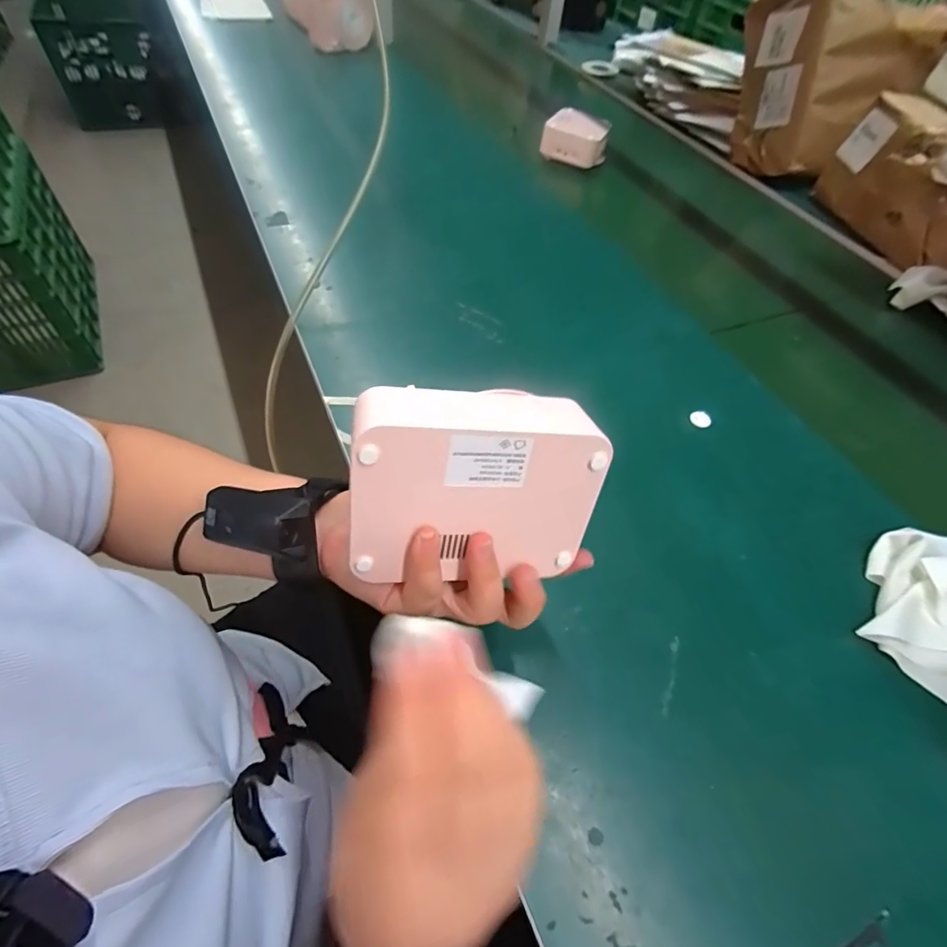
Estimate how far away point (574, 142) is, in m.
0.817
